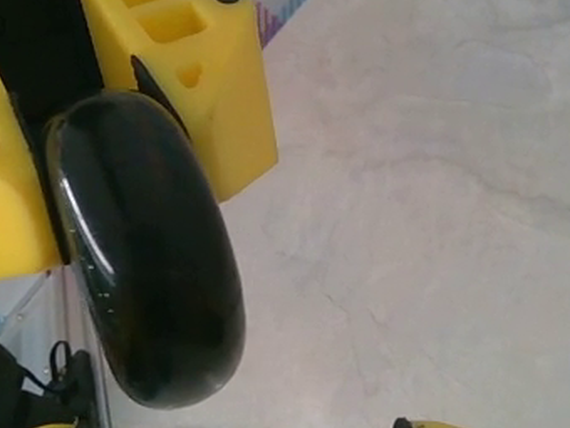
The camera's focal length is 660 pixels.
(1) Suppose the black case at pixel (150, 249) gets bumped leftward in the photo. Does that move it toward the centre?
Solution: no
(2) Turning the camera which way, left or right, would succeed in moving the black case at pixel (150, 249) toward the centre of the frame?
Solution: left
